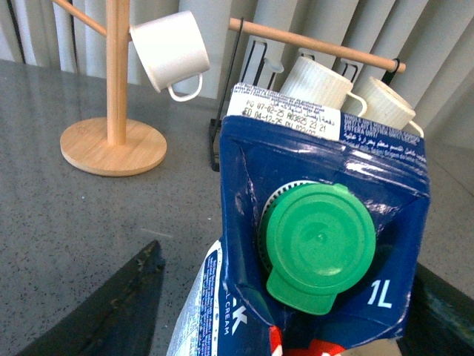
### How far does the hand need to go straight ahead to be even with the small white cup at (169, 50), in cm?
25.6

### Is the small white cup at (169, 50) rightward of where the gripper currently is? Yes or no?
No

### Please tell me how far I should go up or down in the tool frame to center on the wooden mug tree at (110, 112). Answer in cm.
3.4 down

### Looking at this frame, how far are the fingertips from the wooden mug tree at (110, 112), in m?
0.316

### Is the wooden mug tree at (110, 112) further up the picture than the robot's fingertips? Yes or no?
Yes

